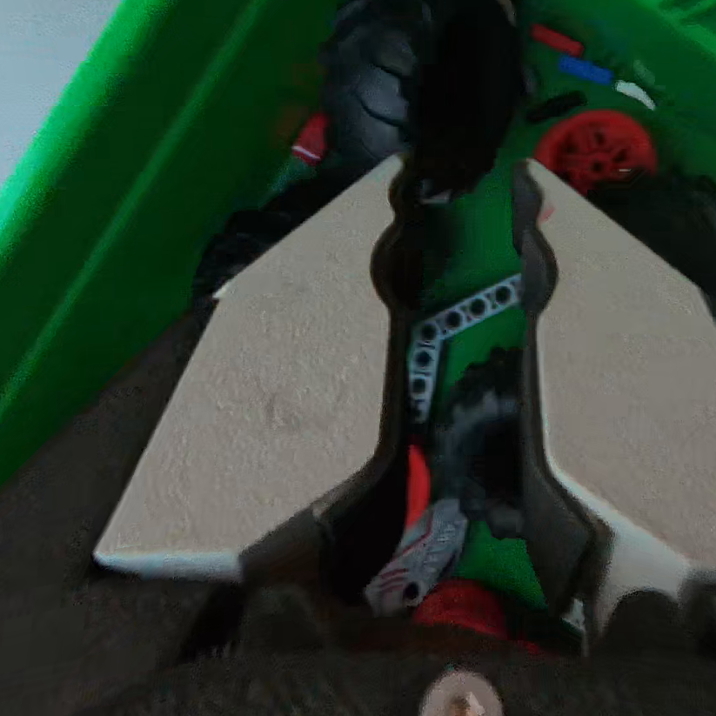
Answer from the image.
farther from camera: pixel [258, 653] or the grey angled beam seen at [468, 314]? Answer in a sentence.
Ranking pixel [258, 653] and the grey angled beam seen at [468, 314] by depth, the farther comes out as the grey angled beam seen at [468, 314].
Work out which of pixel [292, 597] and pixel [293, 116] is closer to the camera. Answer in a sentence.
In the comparison between pixel [292, 597] and pixel [293, 116], the closer to the camera is pixel [292, 597].
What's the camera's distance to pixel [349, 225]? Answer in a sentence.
From the viewpoint of this photo, pixel [349, 225] is 0.109 m away.
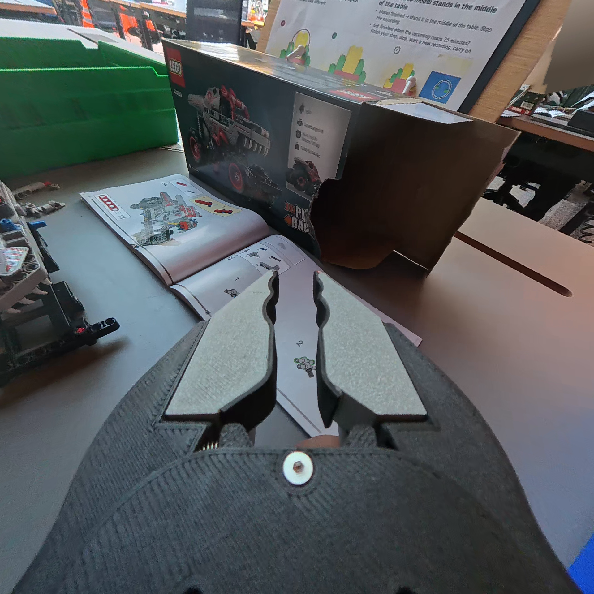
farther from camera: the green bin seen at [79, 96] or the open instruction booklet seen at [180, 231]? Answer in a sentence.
Ranking the green bin seen at [79, 96] and the open instruction booklet seen at [180, 231] by depth, the farther comes out as the green bin.
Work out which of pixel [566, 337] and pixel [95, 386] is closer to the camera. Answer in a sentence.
In the comparison between pixel [566, 337] and pixel [95, 386], the closer to the camera is pixel [95, 386].
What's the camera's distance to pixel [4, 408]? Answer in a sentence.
From the viewpoint of this photo, pixel [4, 408] is 0.149 m away.
